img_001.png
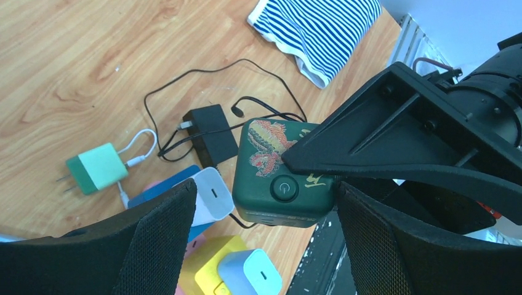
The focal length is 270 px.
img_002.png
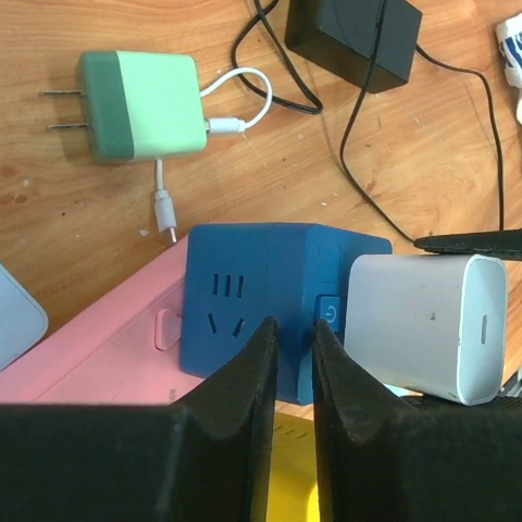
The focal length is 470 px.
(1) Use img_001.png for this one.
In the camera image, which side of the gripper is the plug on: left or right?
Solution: Left
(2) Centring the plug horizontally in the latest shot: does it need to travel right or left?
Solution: Right
